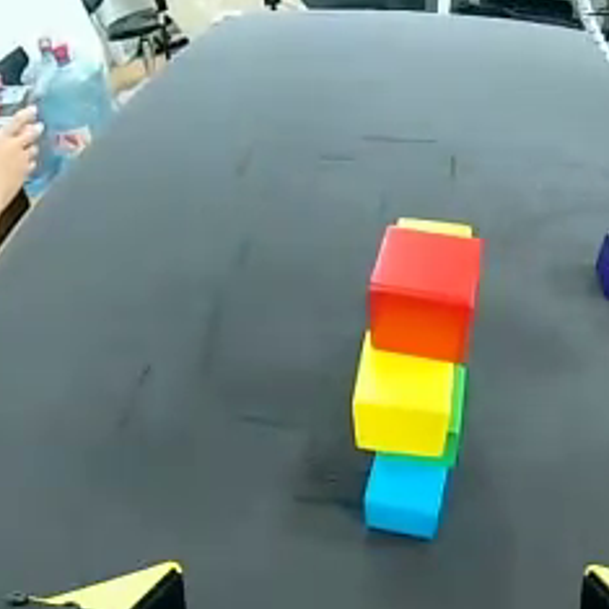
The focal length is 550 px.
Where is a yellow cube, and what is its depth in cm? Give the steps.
Pixel: (402, 395)
Edge pixels: (356, 391), (453, 409)
Size in the image = sqrt((453 - 356)^2 + (409 - 391)^2) = 99 px
True size ≈ 3.1 cm
Distance from the camera = focal length * true size / size in the image = 550 * 3.1 / 99 = 17.2 cm
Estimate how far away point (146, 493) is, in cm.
24.3
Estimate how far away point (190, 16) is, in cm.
130.1
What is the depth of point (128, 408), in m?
0.271
